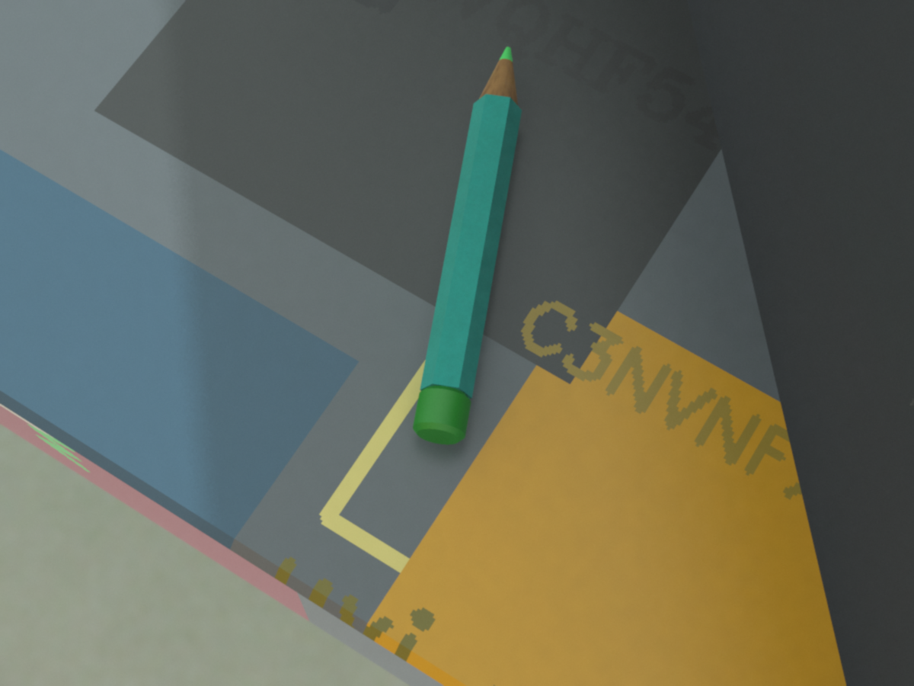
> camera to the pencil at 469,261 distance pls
Approximately 31.0 cm
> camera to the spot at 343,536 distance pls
Approximately 29.8 cm
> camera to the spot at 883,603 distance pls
Approximately 25.8 cm
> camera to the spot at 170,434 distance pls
Approximately 30.7 cm
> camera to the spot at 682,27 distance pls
Approximately 34.3 cm
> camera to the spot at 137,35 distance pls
Approximately 34.3 cm
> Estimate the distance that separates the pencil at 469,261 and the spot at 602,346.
Approximately 3.2 cm
